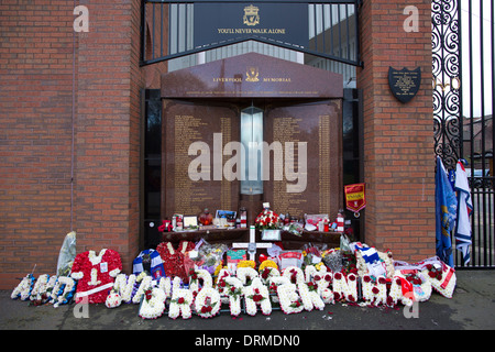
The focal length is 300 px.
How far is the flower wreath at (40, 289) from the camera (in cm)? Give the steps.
Edge pixels: (43, 274), (36, 301)
Physical size ≈ 35.9 cm
Apparent size = √((43 − 36)² + (301 − 274)²) = 28 px
Depth = focal length × physical size / apparent size = 300 × 35.9 / 28 = 384.6 cm
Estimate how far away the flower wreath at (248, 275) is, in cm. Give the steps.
Edge pixels: (236, 275), (258, 275)
Physical size ≈ 28.5 cm
Apparent size = 258 − 236 = 22 px
Depth = focal length × physical size / apparent size = 300 × 28.5 / 22 = 388.6 cm
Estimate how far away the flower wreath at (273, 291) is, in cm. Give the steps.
Edge pixels: (277, 275), (277, 302)
Physical size ≈ 33.4 cm
Apparent size = 302 − 275 = 27 px
Depth = focal length × physical size / apparent size = 300 × 33.4 / 27 = 371.1 cm
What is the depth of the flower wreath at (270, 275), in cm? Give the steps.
Edge pixels: (262, 280), (277, 268)
Physical size ≈ 24.3 cm
Apparent size = √((277 − 262)² + (280 − 268)²) = 19 px
Depth = focal length × physical size / apparent size = 300 × 24.3 / 19 = 383.7 cm
